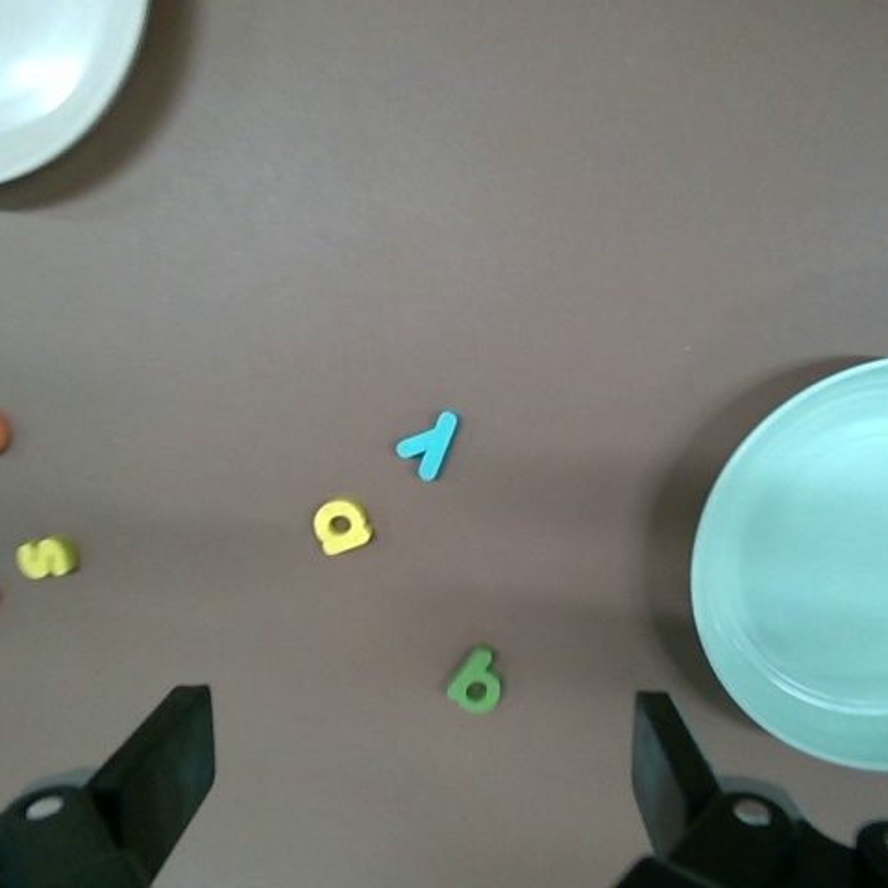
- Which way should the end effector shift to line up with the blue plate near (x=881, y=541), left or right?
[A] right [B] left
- [A]
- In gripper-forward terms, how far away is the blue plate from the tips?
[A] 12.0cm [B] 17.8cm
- [B]
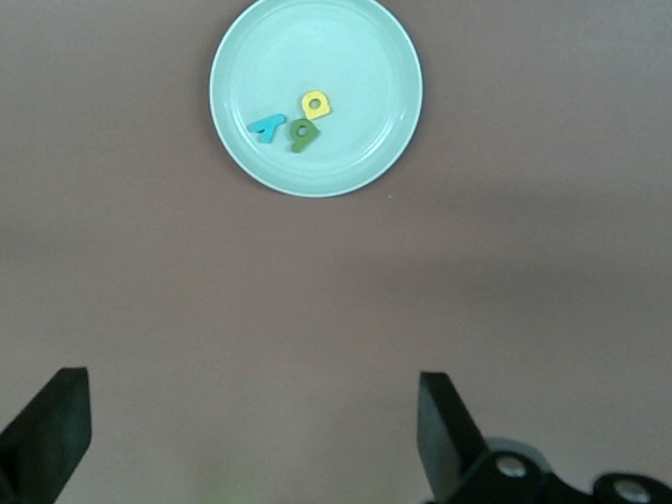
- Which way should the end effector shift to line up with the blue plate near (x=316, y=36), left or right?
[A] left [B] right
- [B]
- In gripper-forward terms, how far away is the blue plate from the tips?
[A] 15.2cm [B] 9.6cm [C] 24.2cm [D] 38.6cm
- [D]
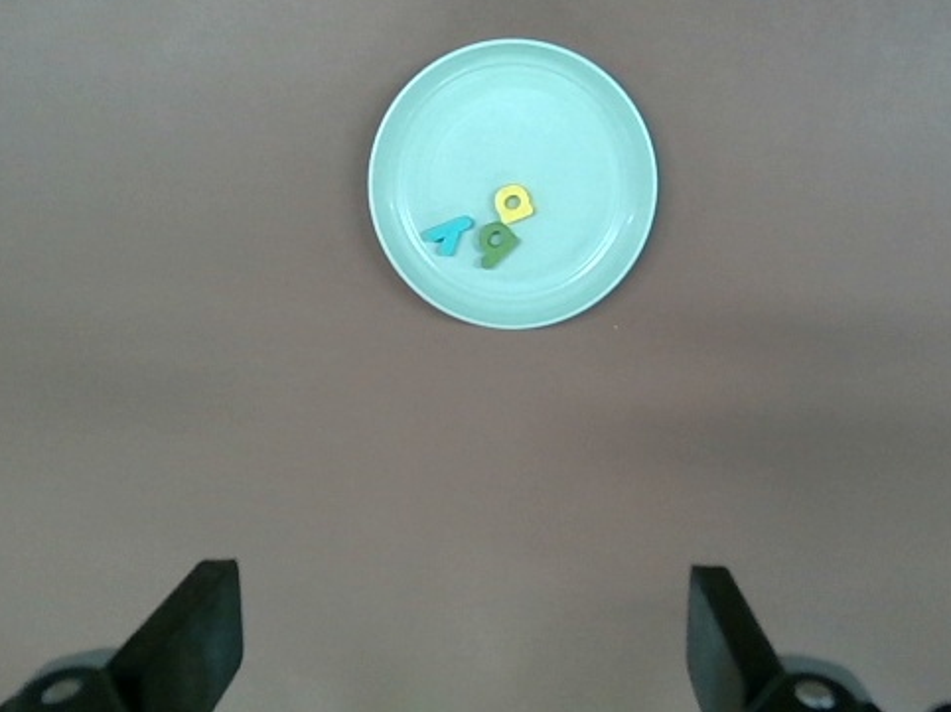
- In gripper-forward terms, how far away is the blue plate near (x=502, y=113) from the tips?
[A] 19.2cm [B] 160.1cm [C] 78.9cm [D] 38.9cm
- [D]
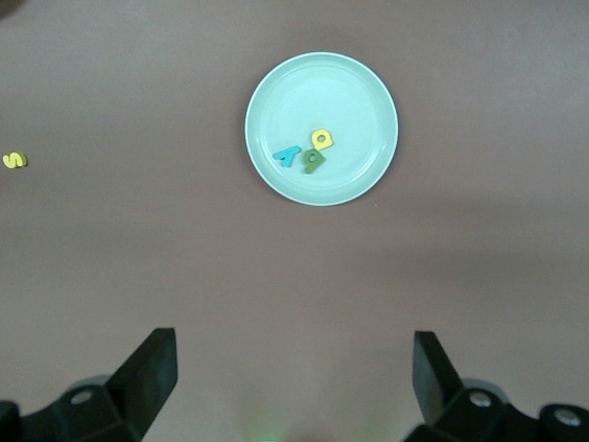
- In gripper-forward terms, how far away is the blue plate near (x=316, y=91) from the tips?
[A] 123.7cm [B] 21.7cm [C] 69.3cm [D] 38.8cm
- [D]
